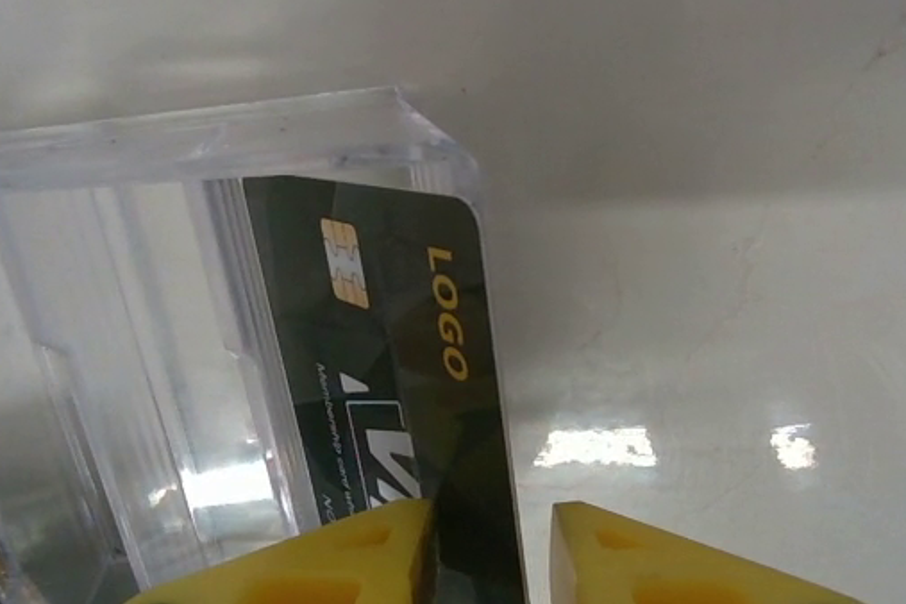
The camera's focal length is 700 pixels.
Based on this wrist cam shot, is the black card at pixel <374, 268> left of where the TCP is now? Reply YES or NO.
YES
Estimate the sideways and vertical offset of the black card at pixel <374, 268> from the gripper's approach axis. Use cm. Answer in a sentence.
It's 1.7 centimetres left and 3.0 centimetres up.
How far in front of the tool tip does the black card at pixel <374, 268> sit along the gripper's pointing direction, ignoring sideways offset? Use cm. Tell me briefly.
Approx. 1.9 centimetres.
